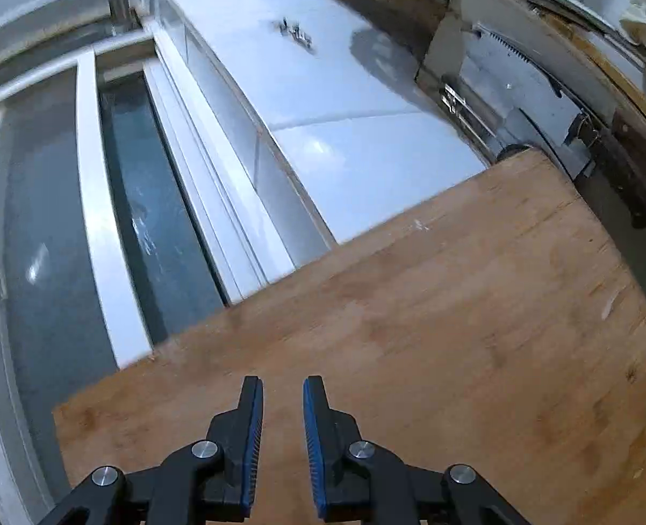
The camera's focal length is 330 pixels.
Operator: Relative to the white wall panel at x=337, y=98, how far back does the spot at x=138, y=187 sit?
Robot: About 4.4 inches
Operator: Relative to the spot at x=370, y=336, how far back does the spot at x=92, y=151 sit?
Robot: About 5.7 inches
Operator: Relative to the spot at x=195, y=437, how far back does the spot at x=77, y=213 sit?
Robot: About 6.2 inches
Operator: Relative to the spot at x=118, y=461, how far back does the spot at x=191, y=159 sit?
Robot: About 10.2 inches
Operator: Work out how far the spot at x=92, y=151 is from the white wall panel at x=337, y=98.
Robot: About 12.9 inches
